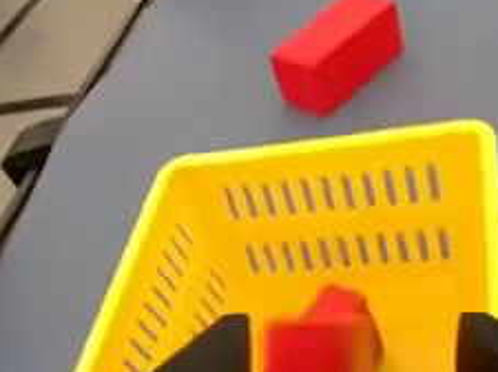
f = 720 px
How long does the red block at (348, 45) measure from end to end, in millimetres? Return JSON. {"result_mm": 68}
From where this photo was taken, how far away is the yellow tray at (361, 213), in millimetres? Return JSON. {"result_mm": 240}
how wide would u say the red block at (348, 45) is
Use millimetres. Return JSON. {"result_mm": 39}
